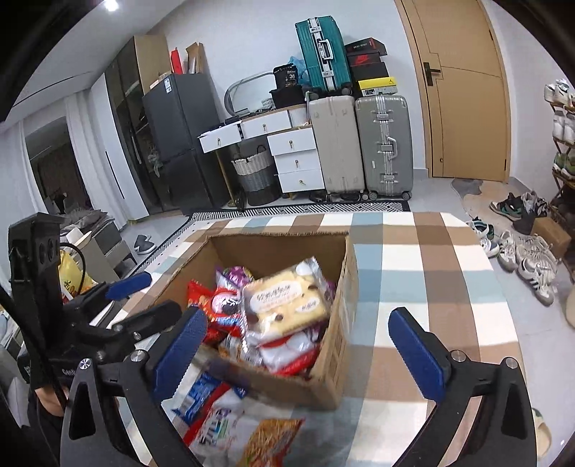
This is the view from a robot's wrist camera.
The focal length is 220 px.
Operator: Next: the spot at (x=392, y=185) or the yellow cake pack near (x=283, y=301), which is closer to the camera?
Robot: the yellow cake pack near (x=283, y=301)
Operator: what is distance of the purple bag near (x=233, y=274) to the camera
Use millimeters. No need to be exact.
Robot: about 308 millimeters
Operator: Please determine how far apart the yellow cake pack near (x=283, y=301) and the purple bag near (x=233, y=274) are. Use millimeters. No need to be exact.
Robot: about 131 millimeters
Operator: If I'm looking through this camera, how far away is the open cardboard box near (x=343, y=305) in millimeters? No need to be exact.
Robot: about 191 millimeters
